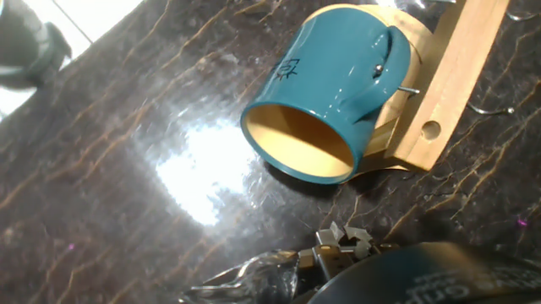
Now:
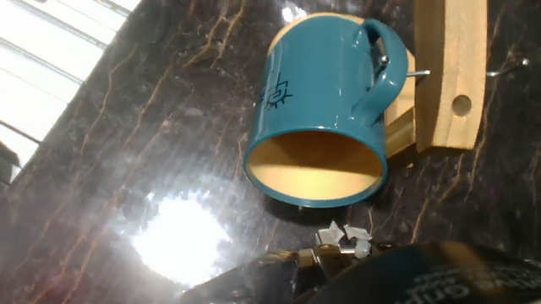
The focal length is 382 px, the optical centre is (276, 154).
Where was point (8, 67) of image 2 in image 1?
out of view
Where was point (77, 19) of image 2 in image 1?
out of view
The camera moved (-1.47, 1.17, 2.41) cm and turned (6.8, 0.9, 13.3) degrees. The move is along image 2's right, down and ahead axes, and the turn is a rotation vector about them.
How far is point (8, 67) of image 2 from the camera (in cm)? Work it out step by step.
Same point in image 1: out of view, so can't triangulate
Depth ≈ 33.5 cm
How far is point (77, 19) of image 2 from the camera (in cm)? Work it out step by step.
Same point in image 1: out of view, so can't triangulate
Depth ≈ 34.8 cm
